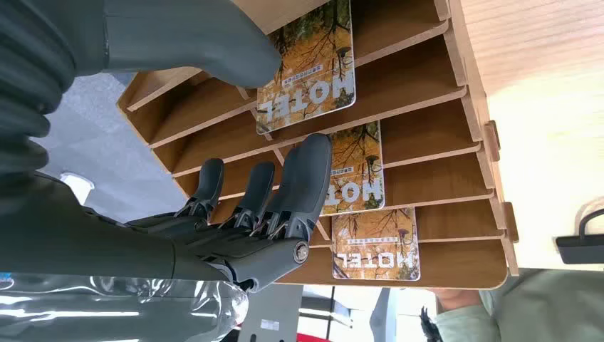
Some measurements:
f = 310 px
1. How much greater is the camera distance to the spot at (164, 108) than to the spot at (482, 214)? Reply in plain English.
by 54 mm
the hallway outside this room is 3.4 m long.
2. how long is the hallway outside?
the hallway is 3.4 m long.
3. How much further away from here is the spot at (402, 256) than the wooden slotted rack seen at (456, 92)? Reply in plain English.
It's 55 mm farther away.
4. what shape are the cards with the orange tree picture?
they're rectangular with rounded corners.
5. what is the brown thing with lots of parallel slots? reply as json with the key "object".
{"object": "wooden rack"}
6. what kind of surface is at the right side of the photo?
it's a light wood-grain surface, like a tabletop.
